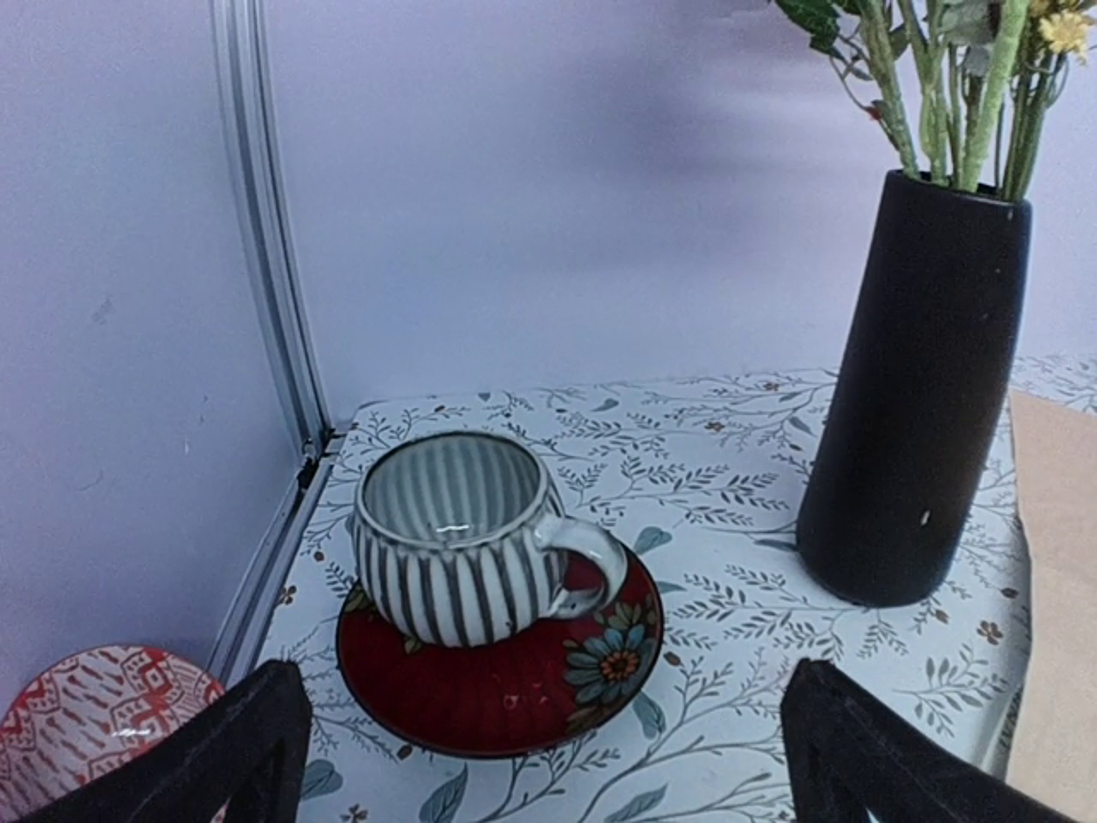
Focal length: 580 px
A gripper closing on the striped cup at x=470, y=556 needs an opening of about 9.4 cm.
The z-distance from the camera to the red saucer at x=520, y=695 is 23.7 cm.
